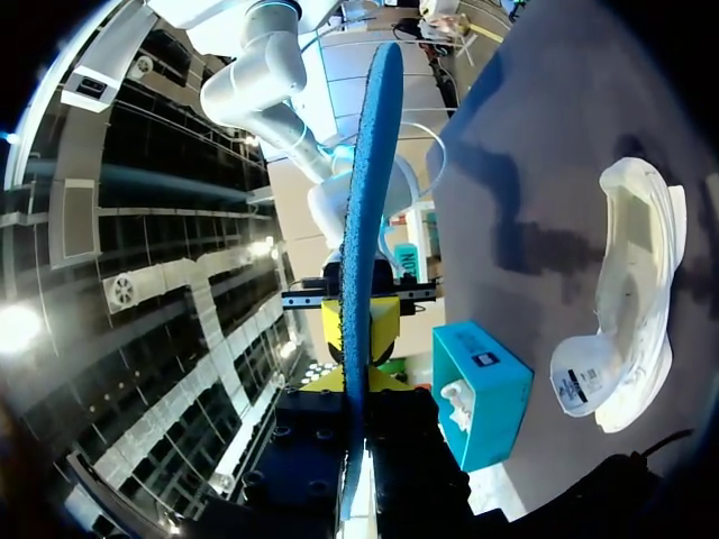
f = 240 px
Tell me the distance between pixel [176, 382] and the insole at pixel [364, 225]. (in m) Roughly 5.68m.
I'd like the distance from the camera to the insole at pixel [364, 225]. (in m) Roughly 0.07m.
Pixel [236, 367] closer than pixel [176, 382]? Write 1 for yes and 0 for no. 0
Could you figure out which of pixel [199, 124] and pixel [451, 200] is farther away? Pixel [199, 124].
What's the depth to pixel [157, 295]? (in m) Roughly 3.71m.
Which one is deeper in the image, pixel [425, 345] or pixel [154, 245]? Pixel [154, 245].
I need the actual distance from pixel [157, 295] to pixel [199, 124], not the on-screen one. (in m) Roughly 4.58m.
